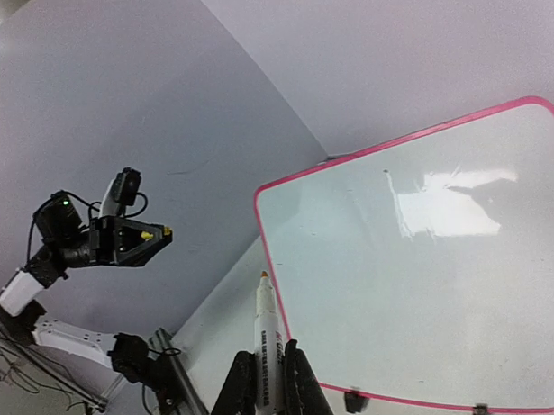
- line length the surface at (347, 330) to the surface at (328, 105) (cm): 66.3
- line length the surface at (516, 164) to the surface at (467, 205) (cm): 5.4
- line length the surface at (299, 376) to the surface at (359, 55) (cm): 69.0
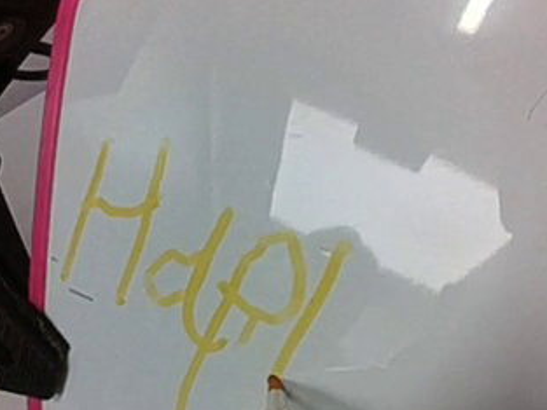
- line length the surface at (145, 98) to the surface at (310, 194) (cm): 4.8
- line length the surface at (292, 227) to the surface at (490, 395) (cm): 5.6
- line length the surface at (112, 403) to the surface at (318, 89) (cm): 10.3
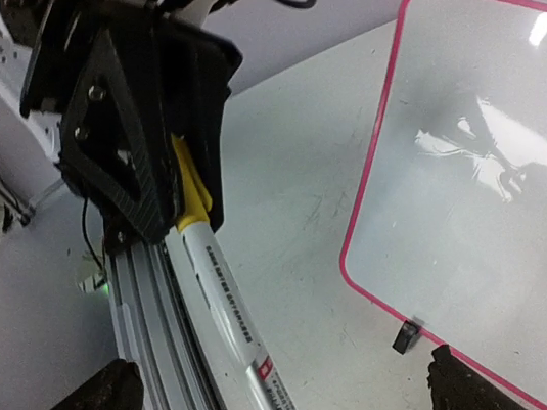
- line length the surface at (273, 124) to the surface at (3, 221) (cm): 63.5
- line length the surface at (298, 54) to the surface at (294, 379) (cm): 64.3
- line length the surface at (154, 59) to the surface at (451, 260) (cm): 24.7
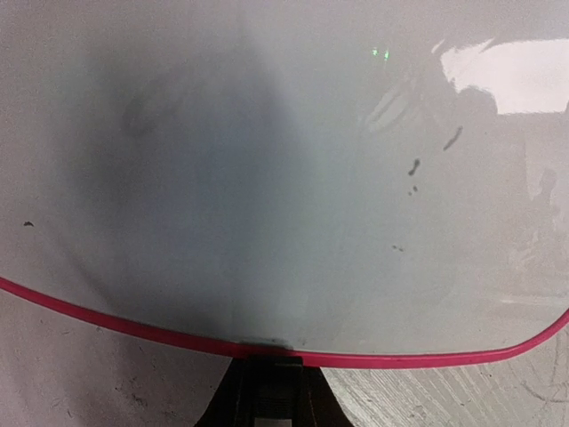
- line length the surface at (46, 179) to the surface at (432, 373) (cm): 17.2
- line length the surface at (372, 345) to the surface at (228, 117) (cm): 9.0
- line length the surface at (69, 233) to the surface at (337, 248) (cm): 10.0
